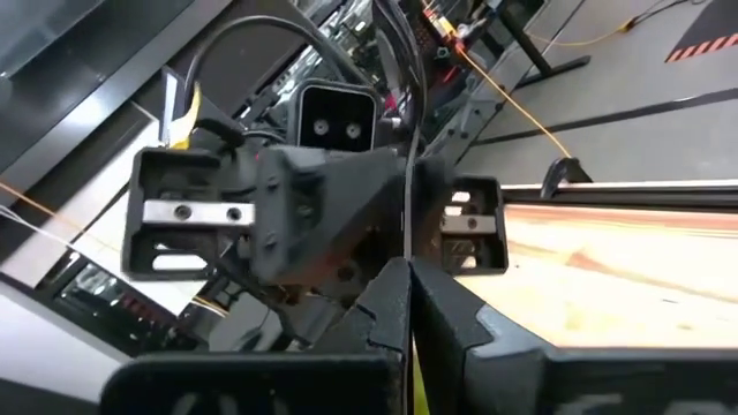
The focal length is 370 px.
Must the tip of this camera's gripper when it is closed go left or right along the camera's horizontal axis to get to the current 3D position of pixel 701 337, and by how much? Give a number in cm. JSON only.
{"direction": "right", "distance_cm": 26.4}

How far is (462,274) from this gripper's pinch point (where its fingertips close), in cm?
9.3

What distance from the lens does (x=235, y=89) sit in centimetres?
327.5

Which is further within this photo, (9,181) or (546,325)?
(9,181)

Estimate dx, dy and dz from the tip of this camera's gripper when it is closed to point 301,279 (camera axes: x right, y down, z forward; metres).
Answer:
(-0.041, 0.011, 0.046)

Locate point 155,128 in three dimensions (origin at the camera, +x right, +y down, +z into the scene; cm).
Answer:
(-175.6, -64.0, 295.2)

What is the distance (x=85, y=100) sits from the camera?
9.029ft

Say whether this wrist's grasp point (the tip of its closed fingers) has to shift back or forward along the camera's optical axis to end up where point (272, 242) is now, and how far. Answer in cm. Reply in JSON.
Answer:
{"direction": "forward", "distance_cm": 4.2}

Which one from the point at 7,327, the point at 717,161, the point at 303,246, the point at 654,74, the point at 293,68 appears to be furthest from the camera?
the point at 293,68

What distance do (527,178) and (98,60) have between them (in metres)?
3.205

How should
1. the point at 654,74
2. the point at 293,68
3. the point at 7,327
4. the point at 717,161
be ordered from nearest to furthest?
1. the point at 717,161
2. the point at 654,74
3. the point at 7,327
4. the point at 293,68

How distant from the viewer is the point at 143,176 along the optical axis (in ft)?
0.520

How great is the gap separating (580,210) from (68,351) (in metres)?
3.270

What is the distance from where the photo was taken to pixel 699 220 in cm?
38.3

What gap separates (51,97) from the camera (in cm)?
265.4

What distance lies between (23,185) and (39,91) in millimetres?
669

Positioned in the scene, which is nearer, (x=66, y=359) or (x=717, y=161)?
(x=717, y=161)

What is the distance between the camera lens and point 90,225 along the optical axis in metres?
2.517

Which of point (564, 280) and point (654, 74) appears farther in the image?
point (654, 74)

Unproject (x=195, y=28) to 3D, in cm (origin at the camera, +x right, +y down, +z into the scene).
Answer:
(-150.8, -150.9, 309.7)

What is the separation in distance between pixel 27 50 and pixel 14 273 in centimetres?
154.6

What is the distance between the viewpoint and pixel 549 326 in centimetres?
43.0

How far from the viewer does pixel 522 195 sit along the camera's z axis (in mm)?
626

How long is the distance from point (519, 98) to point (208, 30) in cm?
272.6

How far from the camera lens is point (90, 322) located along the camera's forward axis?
2.812 metres

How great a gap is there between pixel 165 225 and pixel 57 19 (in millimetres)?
3447

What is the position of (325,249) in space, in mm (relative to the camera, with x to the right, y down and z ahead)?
(-19, 15, 138)
